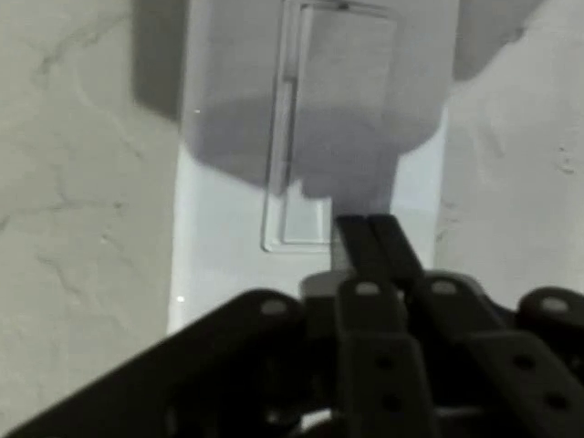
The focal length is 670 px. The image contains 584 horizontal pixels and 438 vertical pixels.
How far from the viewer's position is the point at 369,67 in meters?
0.19

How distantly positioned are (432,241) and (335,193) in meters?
0.04

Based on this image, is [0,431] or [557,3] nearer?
[0,431]

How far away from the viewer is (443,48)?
198 millimetres

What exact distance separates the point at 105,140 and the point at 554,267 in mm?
153

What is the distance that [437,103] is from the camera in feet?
0.65

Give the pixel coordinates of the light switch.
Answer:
(338, 91)

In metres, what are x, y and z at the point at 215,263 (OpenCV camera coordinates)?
(-0.020, 0.012, 0.175)

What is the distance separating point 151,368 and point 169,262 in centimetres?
7.1

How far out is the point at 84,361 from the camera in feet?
0.54

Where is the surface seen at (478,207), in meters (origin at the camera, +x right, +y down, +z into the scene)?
(0.058, -0.004, 0.213)

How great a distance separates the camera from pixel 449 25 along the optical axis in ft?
0.65

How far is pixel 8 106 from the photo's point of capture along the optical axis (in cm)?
15.1

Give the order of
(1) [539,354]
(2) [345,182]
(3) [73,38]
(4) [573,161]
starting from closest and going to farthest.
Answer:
(1) [539,354] → (3) [73,38] → (2) [345,182] → (4) [573,161]

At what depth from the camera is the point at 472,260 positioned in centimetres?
21.4

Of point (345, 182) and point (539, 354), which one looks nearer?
point (539, 354)

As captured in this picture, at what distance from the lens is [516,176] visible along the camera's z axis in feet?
0.71

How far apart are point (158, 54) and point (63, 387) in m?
0.09
